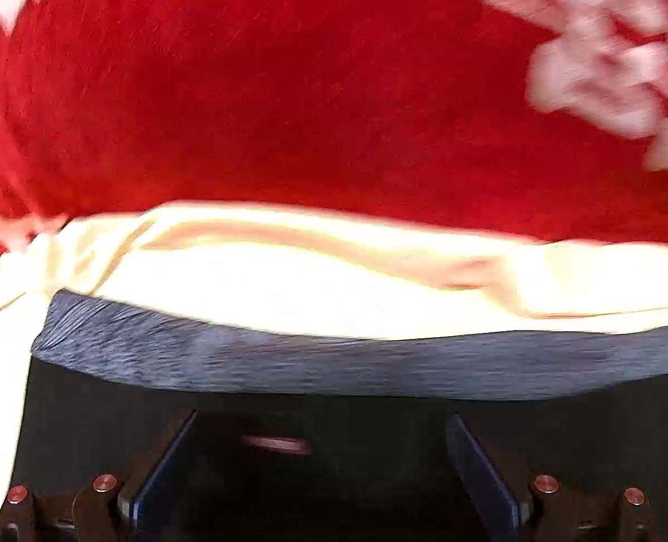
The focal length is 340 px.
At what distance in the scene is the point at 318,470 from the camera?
110 millimetres

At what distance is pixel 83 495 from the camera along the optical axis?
54 millimetres

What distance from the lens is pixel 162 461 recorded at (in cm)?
7.6

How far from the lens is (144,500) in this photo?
2.42 inches

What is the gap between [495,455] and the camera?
7.6 cm

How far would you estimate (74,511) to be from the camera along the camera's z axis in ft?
0.156

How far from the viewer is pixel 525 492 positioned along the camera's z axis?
0.061 m

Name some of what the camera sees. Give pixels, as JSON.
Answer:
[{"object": "small label", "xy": [276, 444]}, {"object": "grey-blue waistband", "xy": [377, 362]}, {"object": "cream sheet", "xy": [321, 283]}, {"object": "red blanket", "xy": [265, 107]}]
